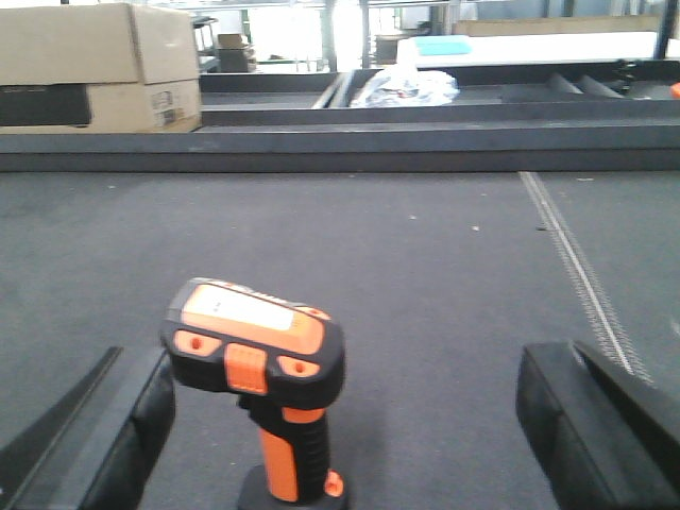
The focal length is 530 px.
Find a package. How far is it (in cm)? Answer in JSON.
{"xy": [400, 85], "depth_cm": 157.7}
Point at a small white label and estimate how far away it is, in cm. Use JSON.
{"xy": [223, 303], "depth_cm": 30.6}
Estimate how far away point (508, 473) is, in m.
0.402
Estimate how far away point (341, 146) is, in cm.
93.0
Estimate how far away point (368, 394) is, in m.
0.478
